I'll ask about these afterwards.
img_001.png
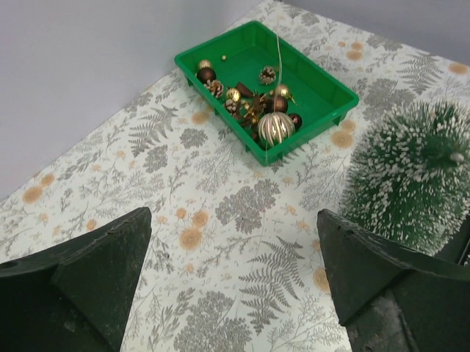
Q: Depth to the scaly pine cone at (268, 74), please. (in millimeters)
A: Around 670mm
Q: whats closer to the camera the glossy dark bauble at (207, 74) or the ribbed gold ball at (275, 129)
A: The ribbed gold ball
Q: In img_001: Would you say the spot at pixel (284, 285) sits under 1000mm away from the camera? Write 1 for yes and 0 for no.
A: 1
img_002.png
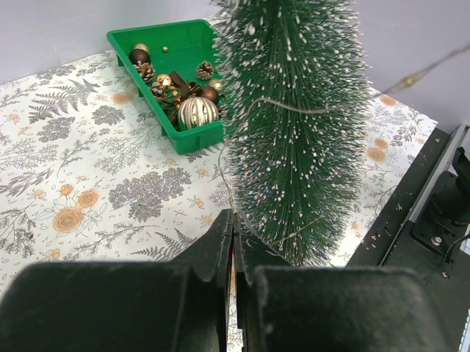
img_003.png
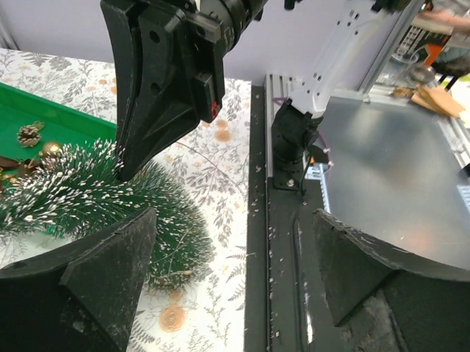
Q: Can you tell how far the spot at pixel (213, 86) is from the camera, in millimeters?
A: Around 215mm
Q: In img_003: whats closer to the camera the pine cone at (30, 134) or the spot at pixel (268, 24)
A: The pine cone at (30, 134)
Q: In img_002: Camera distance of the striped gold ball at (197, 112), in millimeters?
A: Around 485mm
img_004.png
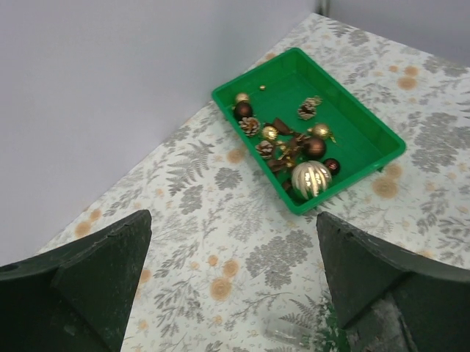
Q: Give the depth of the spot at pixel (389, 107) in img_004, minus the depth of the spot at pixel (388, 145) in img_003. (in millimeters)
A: -102mm
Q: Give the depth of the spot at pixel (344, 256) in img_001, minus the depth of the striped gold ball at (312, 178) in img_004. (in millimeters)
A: -402mm
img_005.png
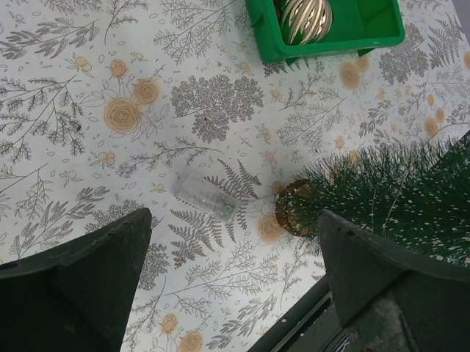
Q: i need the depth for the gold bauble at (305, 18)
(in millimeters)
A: Around 358mm
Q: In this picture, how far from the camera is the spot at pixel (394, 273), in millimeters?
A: Around 76mm
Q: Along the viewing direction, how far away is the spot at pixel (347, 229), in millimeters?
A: Around 111mm
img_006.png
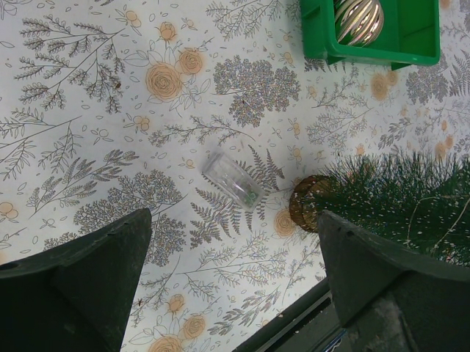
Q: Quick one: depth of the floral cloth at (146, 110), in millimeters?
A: Around 304mm
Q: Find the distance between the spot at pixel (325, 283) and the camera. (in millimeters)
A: Around 439mm
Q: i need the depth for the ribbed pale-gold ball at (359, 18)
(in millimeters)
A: Around 354mm
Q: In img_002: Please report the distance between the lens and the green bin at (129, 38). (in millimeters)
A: Around 651mm
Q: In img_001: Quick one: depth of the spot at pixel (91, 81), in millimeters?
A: Around 599mm
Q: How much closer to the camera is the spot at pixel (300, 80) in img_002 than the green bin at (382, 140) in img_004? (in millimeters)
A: 412mm
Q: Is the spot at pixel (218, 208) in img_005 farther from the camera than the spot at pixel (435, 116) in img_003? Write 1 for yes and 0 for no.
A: 0
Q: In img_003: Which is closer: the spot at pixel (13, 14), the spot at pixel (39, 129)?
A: The spot at pixel (39, 129)
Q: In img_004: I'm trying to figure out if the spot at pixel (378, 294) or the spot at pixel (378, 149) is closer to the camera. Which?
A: The spot at pixel (378, 294)
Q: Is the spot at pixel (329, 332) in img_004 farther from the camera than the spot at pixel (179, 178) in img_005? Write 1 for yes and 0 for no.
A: 1
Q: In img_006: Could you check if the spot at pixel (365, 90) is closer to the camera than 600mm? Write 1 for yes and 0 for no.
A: 1
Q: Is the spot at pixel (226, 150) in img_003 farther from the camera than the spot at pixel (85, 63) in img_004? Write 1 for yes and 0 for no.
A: 1
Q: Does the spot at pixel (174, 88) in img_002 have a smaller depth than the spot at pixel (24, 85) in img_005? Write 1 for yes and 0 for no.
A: 0
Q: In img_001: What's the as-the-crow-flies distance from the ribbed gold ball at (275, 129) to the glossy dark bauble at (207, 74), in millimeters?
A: Around 251mm
